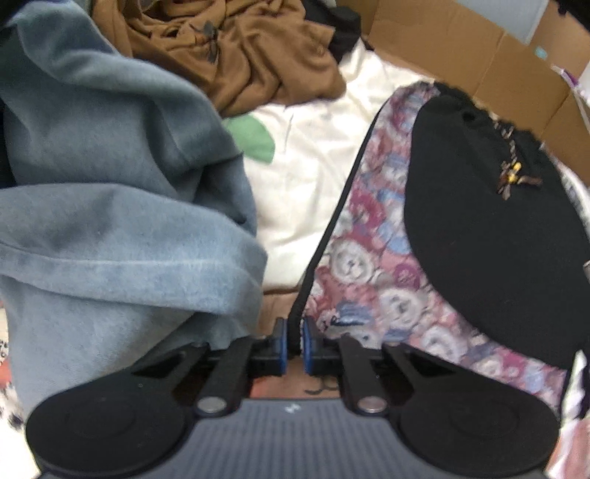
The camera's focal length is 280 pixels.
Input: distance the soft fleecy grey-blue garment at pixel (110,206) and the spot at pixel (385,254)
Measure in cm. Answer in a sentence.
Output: It comes to 19.6 cm.
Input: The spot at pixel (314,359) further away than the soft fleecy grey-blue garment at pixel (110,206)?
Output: no
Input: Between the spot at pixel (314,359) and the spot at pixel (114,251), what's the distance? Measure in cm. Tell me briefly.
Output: Approximately 11.1 cm.
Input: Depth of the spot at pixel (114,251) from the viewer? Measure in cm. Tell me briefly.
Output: About 11.9 cm from the camera.
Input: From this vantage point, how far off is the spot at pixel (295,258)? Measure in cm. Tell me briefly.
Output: About 20.0 cm from the camera.
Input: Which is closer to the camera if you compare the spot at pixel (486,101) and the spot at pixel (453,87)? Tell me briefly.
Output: Going with the spot at pixel (453,87).
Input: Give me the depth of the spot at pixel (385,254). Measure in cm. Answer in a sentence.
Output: Its depth is about 21.1 cm.
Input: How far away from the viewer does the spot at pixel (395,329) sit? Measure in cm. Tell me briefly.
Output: Around 18.4 cm.
